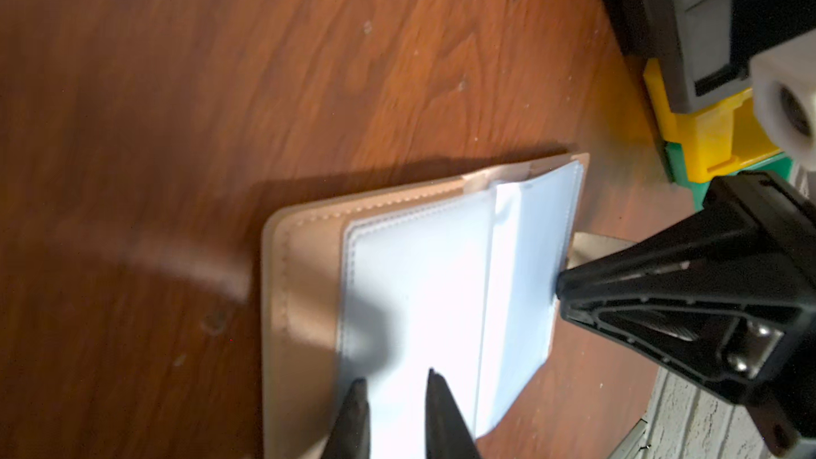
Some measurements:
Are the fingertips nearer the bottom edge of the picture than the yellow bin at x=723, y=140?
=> Yes.
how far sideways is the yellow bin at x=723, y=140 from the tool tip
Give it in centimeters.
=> 20.5 centimeters to the right to line up with the yellow bin at x=723, y=140.
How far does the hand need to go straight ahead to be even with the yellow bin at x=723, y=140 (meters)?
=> Looks like 0.158 meters.
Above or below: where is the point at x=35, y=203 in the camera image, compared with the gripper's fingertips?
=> The point at x=35, y=203 appears above the gripper's fingertips in the camera image.
